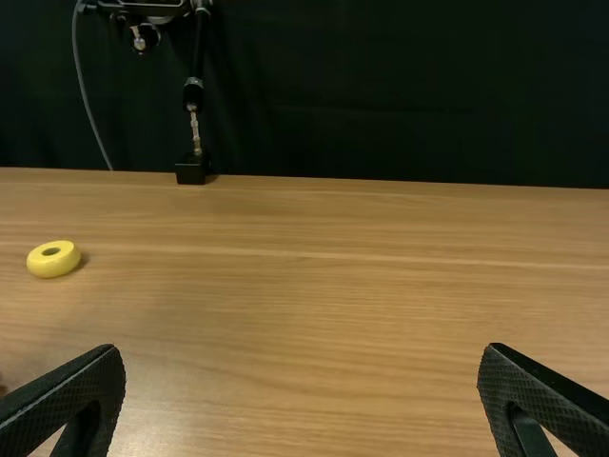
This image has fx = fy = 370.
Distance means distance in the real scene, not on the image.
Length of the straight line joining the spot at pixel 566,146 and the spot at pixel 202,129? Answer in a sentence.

The vector from the spot at pixel 566,146 to the spot at pixel 202,129 has a length of 64 cm.

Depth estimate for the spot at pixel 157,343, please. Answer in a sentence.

The distance from the camera to the spot at pixel 157,343 is 31 cm.

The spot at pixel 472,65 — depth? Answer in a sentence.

From the look of it, the spot at pixel 472,65 is 59 cm from the camera.

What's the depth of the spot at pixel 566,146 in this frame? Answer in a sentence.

The spot at pixel 566,146 is at a depth of 63 cm.

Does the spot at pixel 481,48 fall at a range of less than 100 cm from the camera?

yes

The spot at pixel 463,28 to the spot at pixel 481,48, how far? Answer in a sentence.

From the spot at pixel 463,28 to the spot at pixel 481,48 it is 4 cm.

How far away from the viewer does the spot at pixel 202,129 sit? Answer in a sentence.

The z-distance from the camera to the spot at pixel 202,129 is 67 cm.

